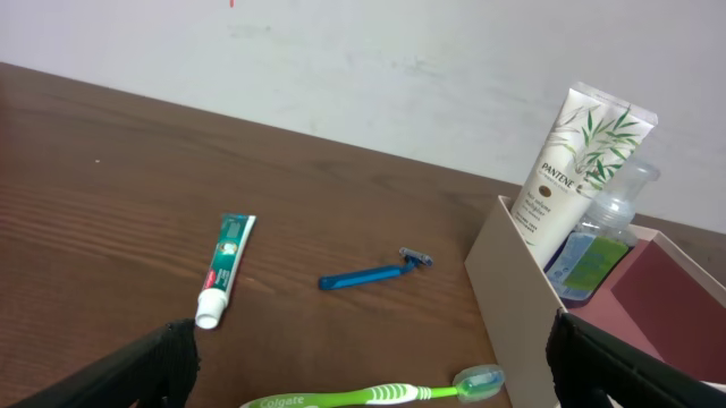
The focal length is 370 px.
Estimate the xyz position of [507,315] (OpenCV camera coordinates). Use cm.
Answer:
(11.8, 9.2, 30.5)

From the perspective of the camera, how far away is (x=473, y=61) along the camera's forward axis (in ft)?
1.78

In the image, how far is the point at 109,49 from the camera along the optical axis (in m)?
0.54

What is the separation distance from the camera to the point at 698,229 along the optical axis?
0.68 meters

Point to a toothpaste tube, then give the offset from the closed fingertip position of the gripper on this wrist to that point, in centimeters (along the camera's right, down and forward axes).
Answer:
(225, 270), offset (-11.2, 1.8, 19.9)

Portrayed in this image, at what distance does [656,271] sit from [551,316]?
21.9 centimetres

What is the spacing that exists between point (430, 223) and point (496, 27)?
0.969ft

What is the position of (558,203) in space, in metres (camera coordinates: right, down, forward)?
(0.159, -0.002, 0.301)

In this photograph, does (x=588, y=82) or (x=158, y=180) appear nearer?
(x=158, y=180)

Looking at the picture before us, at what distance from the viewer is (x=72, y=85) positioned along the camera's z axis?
546 mm

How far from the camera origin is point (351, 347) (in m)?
0.29

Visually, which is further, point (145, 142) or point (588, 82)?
point (588, 82)

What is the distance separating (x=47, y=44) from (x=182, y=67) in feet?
0.64

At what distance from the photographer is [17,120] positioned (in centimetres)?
43.5

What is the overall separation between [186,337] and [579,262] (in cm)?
35.8

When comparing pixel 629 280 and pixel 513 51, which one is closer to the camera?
pixel 629 280

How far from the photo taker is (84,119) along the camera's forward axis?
18.58 inches

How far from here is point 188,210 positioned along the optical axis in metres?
0.38
